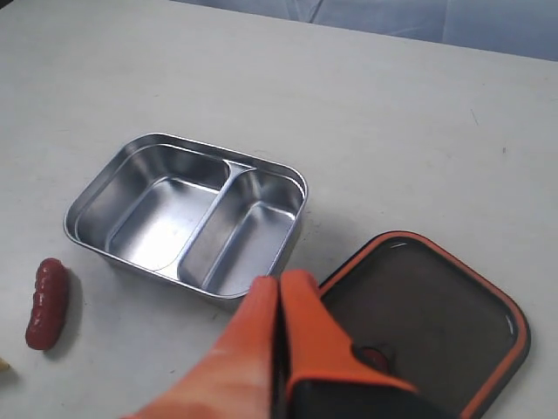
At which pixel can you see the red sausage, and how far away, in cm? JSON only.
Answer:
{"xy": [48, 302], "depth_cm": 40.2}

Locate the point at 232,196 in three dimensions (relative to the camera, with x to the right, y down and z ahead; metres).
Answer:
(-0.046, 0.006, 0.436)

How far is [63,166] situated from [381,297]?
1.372ft

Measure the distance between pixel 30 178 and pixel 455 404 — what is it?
52.1 cm

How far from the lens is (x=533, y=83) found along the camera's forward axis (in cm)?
53.6

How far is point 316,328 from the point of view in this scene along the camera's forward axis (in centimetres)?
8.6

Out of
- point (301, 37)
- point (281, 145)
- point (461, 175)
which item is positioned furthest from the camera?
point (301, 37)

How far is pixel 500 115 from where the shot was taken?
509 mm

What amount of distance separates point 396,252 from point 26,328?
1.133 ft

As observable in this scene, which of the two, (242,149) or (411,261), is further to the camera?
(242,149)

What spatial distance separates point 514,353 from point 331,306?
0.145 metres

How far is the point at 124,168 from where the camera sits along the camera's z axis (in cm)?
46.1

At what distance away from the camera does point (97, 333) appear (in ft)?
1.320

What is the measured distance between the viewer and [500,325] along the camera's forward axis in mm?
355

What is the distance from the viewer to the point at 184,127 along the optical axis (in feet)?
1.853

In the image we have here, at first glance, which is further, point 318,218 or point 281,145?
point 281,145

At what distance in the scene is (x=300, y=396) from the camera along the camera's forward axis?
6.5 cm

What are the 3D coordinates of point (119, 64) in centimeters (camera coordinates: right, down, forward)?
(-24.7, -19.9, 67.7)

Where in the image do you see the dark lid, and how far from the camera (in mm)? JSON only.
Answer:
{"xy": [427, 319], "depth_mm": 368}

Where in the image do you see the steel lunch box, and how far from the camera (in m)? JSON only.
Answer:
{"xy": [187, 214], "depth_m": 0.472}
